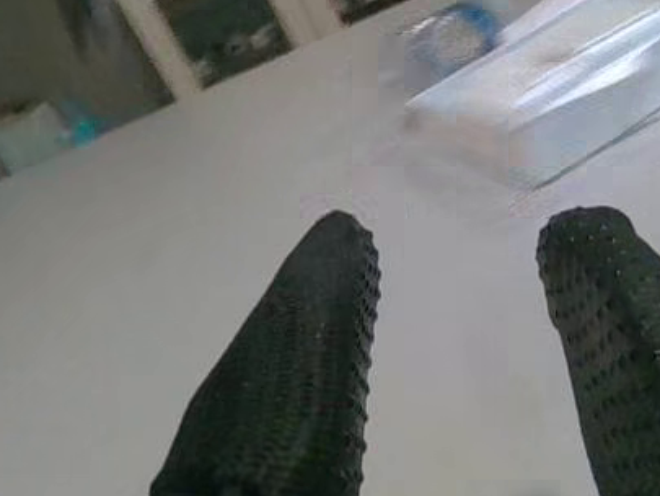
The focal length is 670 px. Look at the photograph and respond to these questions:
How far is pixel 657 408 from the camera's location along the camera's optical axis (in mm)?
61

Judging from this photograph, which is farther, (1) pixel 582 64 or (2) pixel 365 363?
(1) pixel 582 64

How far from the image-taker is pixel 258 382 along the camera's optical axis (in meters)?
0.07

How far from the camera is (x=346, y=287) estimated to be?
7.8cm

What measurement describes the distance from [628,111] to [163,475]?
0.821 feet

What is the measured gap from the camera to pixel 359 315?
7.8 cm

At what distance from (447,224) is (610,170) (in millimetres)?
66

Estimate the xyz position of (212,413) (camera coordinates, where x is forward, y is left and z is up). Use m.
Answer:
(0.066, 0.011, -0.016)

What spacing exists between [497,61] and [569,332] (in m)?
0.26

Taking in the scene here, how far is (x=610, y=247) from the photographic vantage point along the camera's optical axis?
7.7 cm

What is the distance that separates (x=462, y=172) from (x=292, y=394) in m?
0.24

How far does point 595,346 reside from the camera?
7.8 centimetres

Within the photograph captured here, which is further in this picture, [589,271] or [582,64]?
[582,64]

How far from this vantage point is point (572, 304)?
85 millimetres

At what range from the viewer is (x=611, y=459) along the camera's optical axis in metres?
0.07

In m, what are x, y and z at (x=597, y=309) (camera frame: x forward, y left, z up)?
(0.075, -0.031, -0.007)

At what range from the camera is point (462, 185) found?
0.923 feet

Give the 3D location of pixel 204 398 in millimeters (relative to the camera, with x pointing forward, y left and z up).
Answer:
(69, 12, -15)

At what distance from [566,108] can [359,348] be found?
0.21 metres

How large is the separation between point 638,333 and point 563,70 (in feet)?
0.74
